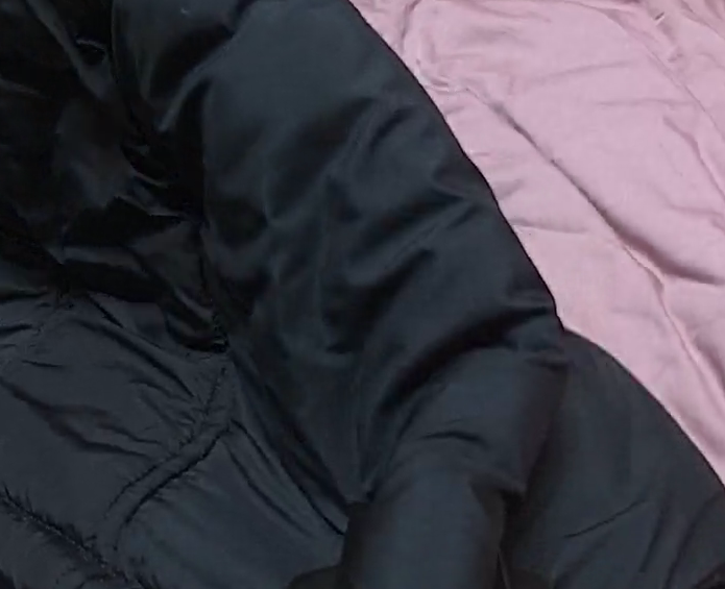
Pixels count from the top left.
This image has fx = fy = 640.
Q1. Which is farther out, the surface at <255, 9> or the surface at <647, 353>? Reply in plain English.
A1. Given the surface at <255, 9> and the surface at <647, 353>, the farther one from the lens is the surface at <647, 353>.

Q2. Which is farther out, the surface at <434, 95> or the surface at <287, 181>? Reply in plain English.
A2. Given the surface at <434, 95> and the surface at <287, 181>, the farther one from the lens is the surface at <434, 95>.

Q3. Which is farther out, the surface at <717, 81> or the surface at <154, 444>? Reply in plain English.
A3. Given the surface at <717, 81> and the surface at <154, 444>, the farther one from the lens is the surface at <717, 81>.

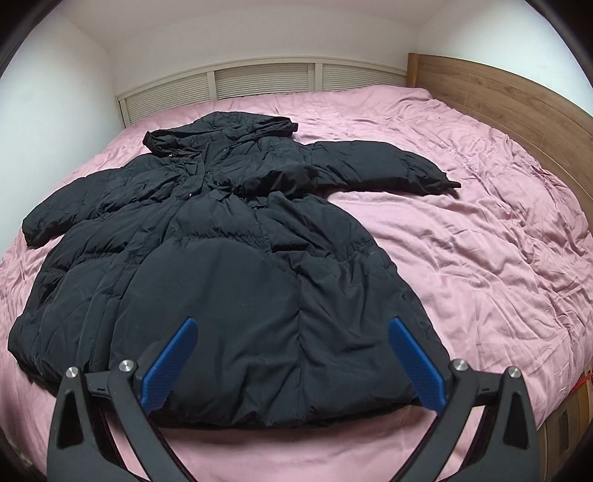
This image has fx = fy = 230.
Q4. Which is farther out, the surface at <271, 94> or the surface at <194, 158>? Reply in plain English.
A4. Given the surface at <271, 94> and the surface at <194, 158>, the farther one from the lens is the surface at <271, 94>.

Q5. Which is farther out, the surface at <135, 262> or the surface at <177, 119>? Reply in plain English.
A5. Given the surface at <135, 262> and the surface at <177, 119>, the farther one from the lens is the surface at <177, 119>.

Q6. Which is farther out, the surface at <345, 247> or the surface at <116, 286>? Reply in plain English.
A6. Given the surface at <345, 247> and the surface at <116, 286>, the farther one from the lens is the surface at <345, 247>.

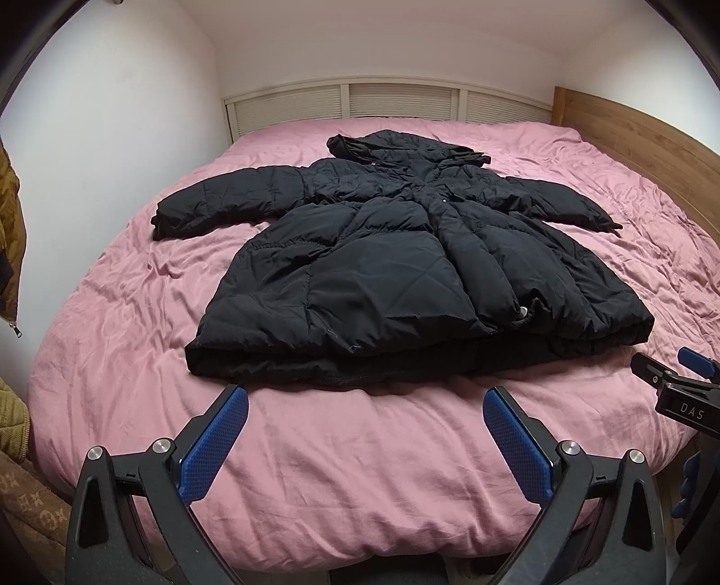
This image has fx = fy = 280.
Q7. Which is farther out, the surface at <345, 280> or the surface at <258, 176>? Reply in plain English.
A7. Given the surface at <345, 280> and the surface at <258, 176>, the farther one from the lens is the surface at <258, 176>.

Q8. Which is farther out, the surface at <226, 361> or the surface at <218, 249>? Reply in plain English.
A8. Given the surface at <226, 361> and the surface at <218, 249>, the farther one from the lens is the surface at <218, 249>.

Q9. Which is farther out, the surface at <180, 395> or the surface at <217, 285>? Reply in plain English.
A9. Given the surface at <180, 395> and the surface at <217, 285>, the farther one from the lens is the surface at <217, 285>.

